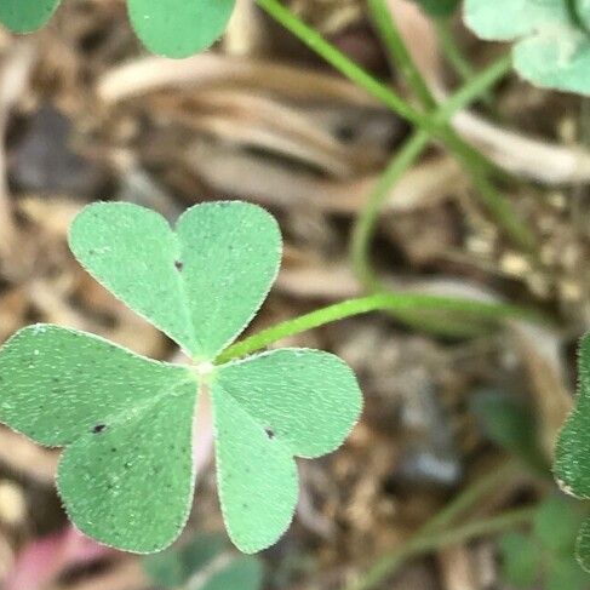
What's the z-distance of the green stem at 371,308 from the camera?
Its depth is about 9 cm.

